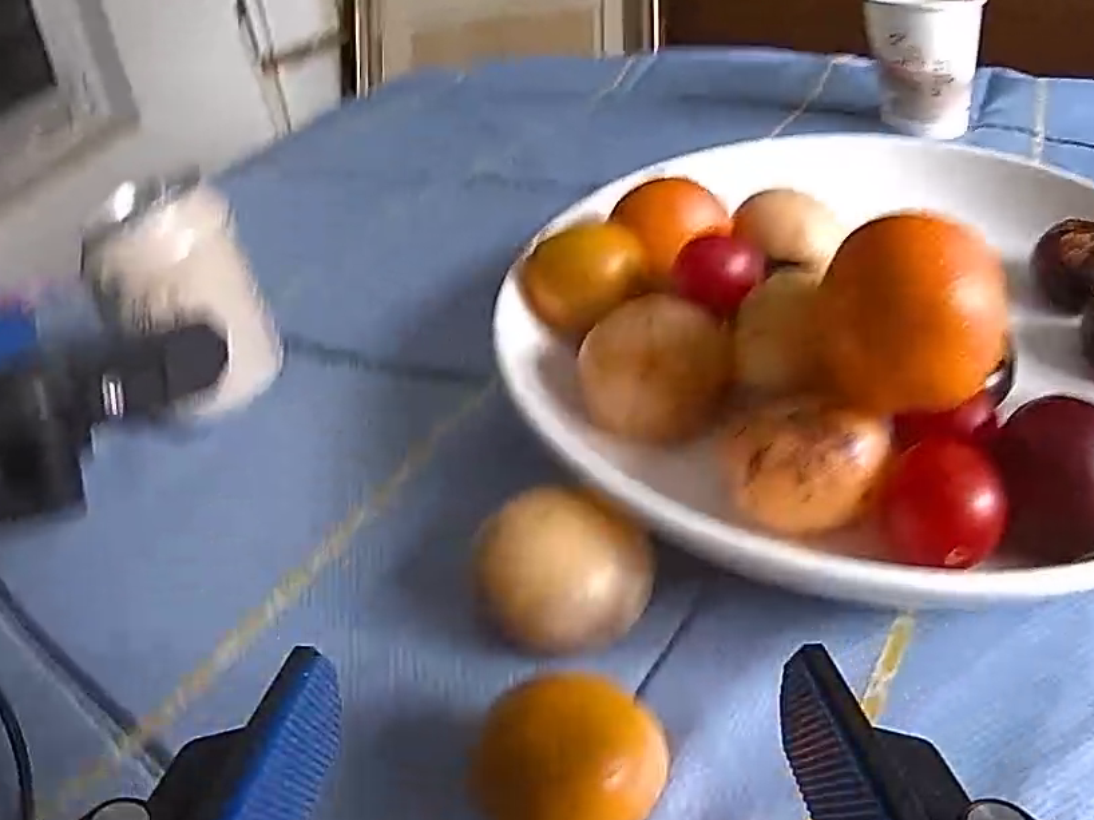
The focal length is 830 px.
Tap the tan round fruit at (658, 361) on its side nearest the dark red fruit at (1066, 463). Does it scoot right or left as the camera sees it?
left

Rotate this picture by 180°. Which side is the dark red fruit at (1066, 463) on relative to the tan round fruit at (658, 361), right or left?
left

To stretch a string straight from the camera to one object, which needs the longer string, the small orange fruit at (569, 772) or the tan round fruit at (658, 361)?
the tan round fruit

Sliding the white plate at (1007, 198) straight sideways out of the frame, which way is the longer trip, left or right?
left

